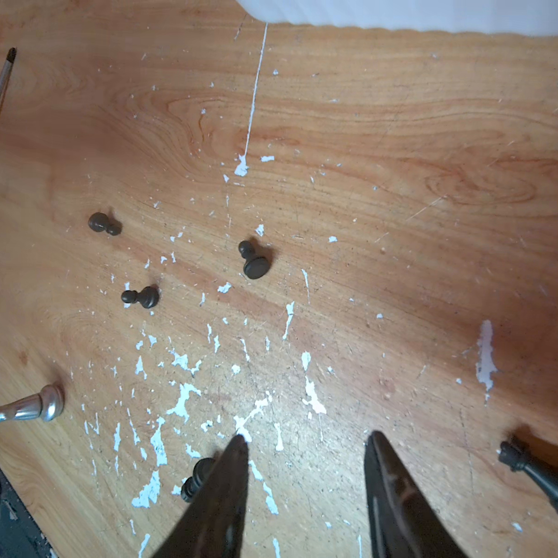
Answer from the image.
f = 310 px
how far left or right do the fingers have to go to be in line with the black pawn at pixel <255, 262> 0.033 meters left.
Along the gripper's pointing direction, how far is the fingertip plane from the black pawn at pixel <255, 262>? 0.107 meters.
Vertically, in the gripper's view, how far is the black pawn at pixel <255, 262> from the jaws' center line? 0.009 meters up.
